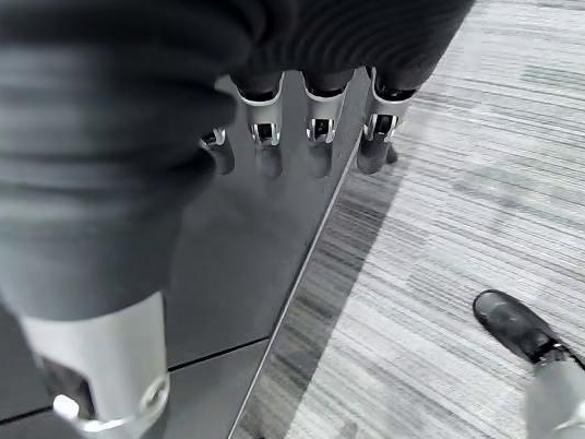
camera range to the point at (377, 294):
64.2 centimetres.
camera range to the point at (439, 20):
8.8 centimetres.
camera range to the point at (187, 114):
6.3 centimetres.
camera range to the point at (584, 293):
50.2 centimetres.
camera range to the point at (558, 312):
51.3 centimetres.
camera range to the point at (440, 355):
57.6 centimetres.
